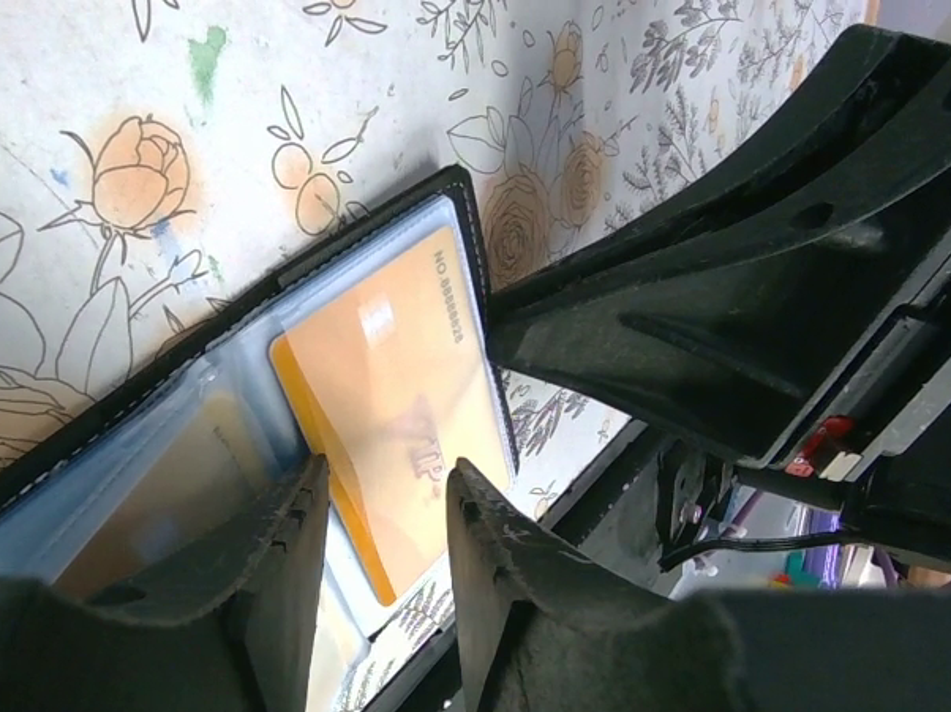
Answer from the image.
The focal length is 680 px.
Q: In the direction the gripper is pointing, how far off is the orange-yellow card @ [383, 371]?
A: 2.0 cm
